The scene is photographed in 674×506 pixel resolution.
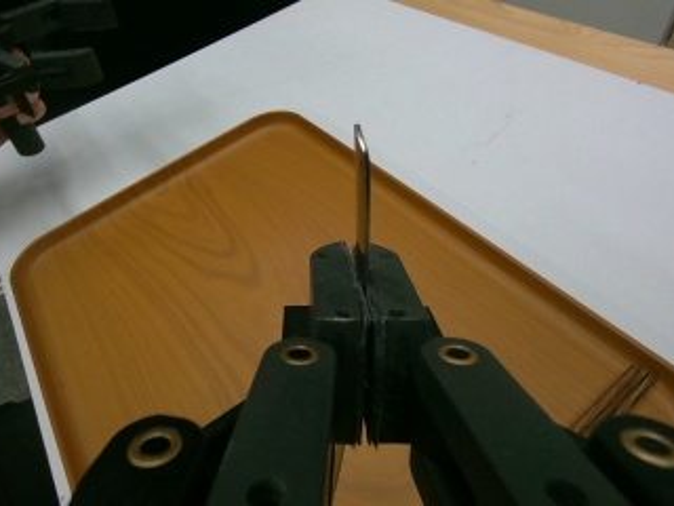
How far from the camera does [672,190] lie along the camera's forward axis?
304 mm

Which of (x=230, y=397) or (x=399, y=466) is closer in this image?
(x=399, y=466)

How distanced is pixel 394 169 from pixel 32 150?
0.958ft

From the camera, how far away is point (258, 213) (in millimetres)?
343

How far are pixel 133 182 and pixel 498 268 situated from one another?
0.953 feet

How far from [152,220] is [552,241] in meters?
0.288

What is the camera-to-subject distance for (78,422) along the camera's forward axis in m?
0.253

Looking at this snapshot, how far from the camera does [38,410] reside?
0.843ft

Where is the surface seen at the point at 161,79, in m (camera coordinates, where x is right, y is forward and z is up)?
(-0.202, 0.511, 0.199)

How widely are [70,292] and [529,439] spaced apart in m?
0.341

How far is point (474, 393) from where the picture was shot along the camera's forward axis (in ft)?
0.205

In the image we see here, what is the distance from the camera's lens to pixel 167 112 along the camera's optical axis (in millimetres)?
461

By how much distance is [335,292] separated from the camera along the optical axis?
0.089 m

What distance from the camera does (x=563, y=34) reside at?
18.60 inches

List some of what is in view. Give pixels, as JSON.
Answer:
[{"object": "spoon", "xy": [361, 190]}]

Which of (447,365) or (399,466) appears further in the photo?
(399,466)

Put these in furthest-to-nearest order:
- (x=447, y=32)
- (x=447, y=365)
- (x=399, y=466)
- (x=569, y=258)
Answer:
(x=447, y=32) → (x=569, y=258) → (x=399, y=466) → (x=447, y=365)

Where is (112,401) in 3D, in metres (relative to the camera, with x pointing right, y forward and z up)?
(-0.131, 0.259, -0.087)
